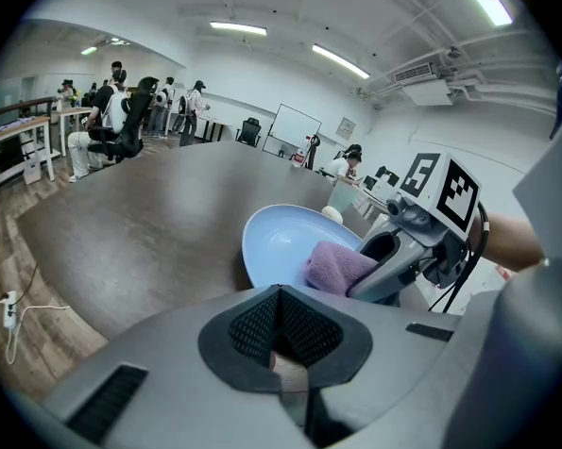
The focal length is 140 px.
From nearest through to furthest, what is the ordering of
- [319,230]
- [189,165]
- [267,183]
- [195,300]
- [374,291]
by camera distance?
1. [195,300]
2. [374,291]
3. [319,230]
4. [189,165]
5. [267,183]

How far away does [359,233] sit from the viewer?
15.73 inches

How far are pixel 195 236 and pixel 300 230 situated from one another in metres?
0.168

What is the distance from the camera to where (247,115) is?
141.28 inches

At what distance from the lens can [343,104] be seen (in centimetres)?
342.9

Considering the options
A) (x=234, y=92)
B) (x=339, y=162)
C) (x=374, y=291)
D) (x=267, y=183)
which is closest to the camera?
(x=374, y=291)

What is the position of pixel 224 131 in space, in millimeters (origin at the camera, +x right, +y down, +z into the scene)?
(-1770, -2907, 3784)

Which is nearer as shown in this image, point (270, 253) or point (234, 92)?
point (270, 253)

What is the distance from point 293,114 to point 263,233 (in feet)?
15.153

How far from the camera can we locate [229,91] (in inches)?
124.48

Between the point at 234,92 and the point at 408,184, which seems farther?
the point at 234,92

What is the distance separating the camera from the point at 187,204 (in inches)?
8.27

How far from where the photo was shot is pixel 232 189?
0.313 m

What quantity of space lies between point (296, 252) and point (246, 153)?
68.6 centimetres

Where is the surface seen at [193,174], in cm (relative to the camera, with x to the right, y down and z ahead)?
(-21.0, -11.9, 29.6)

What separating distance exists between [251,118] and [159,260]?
15.533ft

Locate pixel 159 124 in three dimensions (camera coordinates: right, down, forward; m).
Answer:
(-4.019, -3.252, 3.189)

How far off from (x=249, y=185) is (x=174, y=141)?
14.896ft

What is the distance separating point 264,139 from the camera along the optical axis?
3.951m

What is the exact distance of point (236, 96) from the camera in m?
3.270

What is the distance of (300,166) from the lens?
1046 mm

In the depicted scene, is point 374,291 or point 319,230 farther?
point 319,230

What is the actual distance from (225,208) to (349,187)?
376 millimetres
